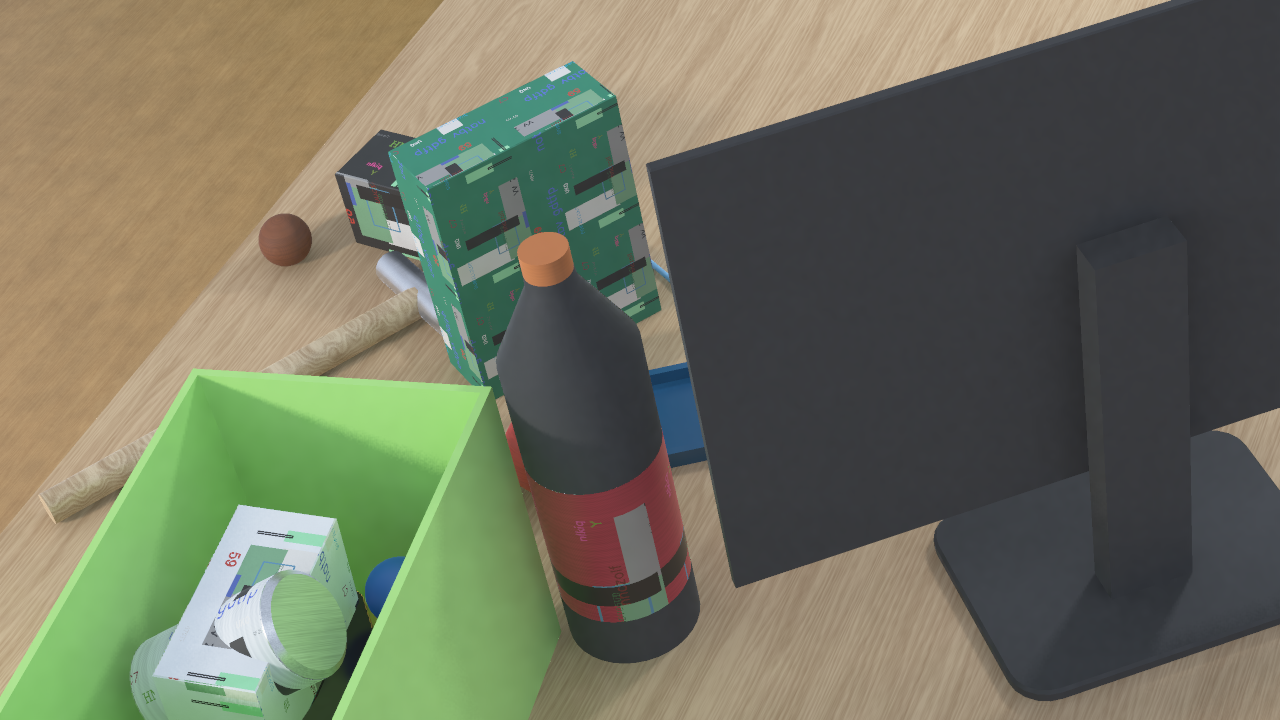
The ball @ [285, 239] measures 0.04 m across.
